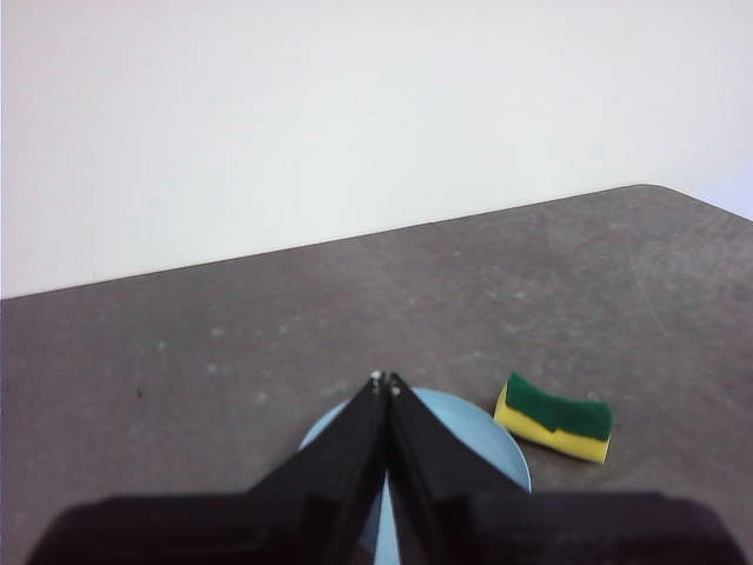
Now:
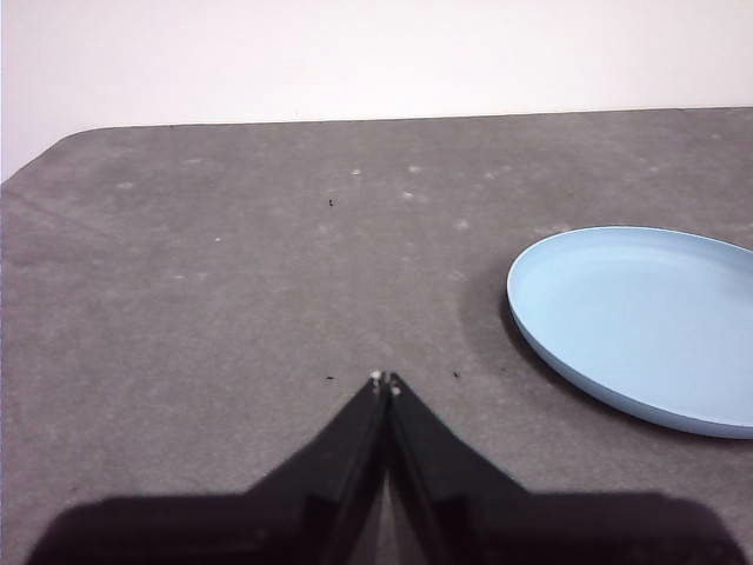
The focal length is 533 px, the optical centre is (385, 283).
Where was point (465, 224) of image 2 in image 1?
[264, 395]
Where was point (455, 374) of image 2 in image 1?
out of view
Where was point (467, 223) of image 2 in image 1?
[265, 394]
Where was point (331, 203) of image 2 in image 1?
[139, 392]
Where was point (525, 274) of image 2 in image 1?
hidden
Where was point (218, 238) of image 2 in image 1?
[32, 465]
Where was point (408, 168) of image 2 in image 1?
[211, 332]
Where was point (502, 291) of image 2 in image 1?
hidden
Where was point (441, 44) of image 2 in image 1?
[227, 200]
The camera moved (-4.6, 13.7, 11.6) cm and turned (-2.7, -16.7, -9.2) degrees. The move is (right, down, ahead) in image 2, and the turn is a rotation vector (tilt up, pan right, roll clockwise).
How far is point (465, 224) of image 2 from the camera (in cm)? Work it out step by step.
Same point in image 1: (264, 395)
Lens distortion: small
Corrected for the turn = (264, 395) rotated by (2.7, 16.7, 9.2) degrees = (407, 359)
Shift in y = 359 - 224 = 135 px
Pixels from centre = 359 - 283 = 76 px
Depth = (focal length * move down - pixels from centre * move ahead) / shift = (533 * 13.7 - 76 * 11.6) / 135 = (7302.1 - 881.6) / 135 = 6420.5 / 135 = 47.6 cm
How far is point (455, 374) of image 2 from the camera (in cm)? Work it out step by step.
Same point in image 1: out of view, so can't triangulate
Estimated depth ~ 30.7 cm
